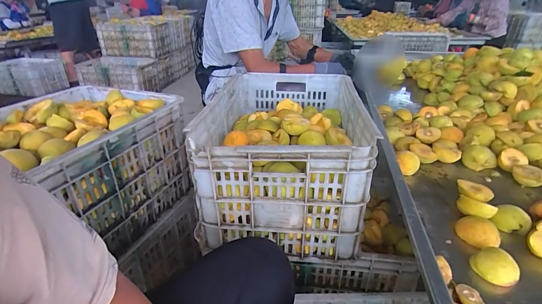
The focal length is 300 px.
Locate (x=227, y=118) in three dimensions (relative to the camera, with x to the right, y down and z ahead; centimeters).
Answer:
(-12.2, -9.4, 86.2)

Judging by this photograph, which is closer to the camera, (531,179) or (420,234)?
(420,234)

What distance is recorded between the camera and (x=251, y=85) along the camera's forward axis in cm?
102.0

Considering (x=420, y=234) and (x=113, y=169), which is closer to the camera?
(x=420, y=234)

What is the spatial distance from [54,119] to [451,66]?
142.8cm

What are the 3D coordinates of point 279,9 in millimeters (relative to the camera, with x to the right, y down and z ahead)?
(36, -631, 1351)

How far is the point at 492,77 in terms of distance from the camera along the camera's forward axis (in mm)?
1020

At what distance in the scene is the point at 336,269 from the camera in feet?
2.31

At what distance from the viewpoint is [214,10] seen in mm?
1113

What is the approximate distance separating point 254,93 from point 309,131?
0.38 m

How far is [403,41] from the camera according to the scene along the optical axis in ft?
7.04

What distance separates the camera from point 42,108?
0.72m

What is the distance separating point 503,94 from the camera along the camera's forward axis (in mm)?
940

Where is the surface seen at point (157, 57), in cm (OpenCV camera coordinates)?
(-98.1, -81.5, 262.4)

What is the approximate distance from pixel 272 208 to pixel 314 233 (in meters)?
0.10

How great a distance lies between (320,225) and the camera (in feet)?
2.04

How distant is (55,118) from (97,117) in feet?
0.30

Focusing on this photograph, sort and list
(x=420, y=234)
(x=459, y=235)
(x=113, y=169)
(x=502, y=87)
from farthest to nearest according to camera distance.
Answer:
(x=502, y=87) → (x=113, y=169) → (x=459, y=235) → (x=420, y=234)

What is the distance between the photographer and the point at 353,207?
580 millimetres

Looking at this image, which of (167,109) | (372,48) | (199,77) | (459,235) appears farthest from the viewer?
(372,48)

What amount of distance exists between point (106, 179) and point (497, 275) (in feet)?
2.24

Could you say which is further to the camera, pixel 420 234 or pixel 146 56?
pixel 146 56

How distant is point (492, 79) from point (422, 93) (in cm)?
36.4
